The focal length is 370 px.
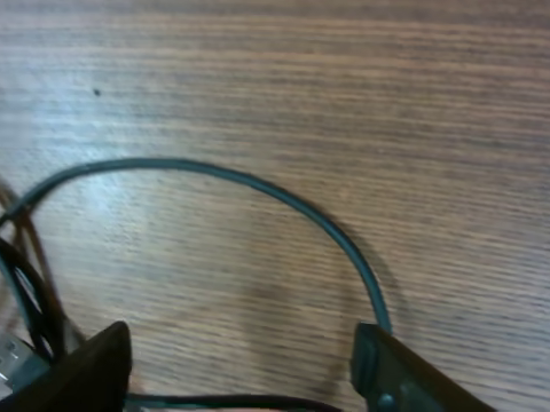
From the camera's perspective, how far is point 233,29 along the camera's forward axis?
0.442ft

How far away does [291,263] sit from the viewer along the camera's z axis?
0.132 meters

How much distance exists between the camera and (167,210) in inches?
5.40

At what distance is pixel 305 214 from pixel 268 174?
0.019 m

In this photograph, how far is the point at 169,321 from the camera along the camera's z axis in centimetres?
13.7

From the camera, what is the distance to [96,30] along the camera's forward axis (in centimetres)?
14.1

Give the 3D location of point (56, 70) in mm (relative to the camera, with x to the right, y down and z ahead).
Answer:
(-88, -55, 142)

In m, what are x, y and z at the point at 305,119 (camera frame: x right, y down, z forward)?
(0.010, -0.030, 0.132)

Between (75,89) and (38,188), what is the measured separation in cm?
4.2

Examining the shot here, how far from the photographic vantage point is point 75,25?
142 millimetres

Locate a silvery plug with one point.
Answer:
(6, 361)

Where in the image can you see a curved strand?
(228,177)

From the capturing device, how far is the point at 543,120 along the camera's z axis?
0.124 metres

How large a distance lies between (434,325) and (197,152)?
0.333ft

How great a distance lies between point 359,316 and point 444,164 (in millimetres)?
59

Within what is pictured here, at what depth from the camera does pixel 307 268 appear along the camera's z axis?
5.18 inches
